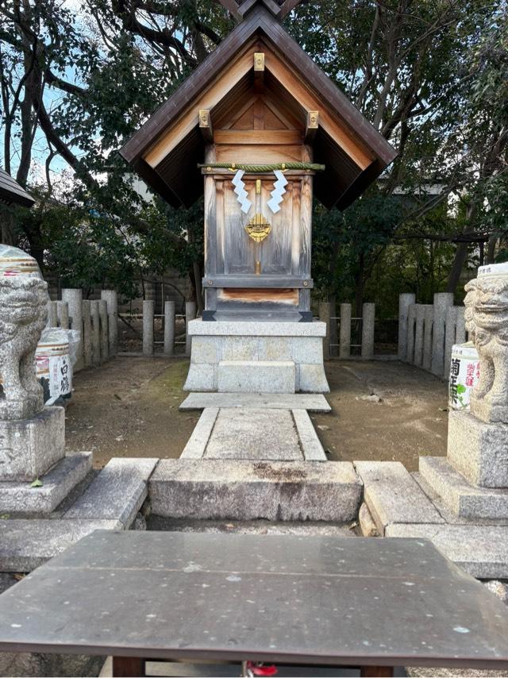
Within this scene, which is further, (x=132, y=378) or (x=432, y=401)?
(x=132, y=378)

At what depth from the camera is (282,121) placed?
6.68m

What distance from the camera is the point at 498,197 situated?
7.46m

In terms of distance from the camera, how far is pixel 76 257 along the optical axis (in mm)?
9562

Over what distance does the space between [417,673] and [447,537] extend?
690mm

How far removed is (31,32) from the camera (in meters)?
10.3

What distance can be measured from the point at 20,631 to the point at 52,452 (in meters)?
1.93

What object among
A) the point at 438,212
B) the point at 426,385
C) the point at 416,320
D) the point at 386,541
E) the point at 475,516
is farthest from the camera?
the point at 438,212

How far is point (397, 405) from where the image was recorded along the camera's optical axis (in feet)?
19.4

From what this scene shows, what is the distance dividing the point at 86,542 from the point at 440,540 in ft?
5.84

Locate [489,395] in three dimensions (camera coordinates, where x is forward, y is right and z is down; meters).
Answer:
(2.82, 1.43, 0.35)

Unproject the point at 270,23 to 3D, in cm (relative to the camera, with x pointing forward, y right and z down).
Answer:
(562, 20, -382)

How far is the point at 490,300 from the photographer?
2.74 meters

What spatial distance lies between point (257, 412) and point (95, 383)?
323 cm

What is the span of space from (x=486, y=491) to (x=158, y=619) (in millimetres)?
2198

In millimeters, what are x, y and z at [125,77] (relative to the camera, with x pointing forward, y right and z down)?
(9156, -2544, -5158)

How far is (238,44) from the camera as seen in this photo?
18.5 feet

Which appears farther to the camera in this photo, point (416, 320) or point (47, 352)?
point (416, 320)

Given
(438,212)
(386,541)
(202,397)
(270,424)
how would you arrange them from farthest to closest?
(438,212) → (202,397) → (270,424) → (386,541)

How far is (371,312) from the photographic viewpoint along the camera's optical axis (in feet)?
32.7

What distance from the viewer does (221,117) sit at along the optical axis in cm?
664

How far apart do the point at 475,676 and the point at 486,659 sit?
1.18 m

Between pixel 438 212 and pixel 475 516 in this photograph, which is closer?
pixel 475 516
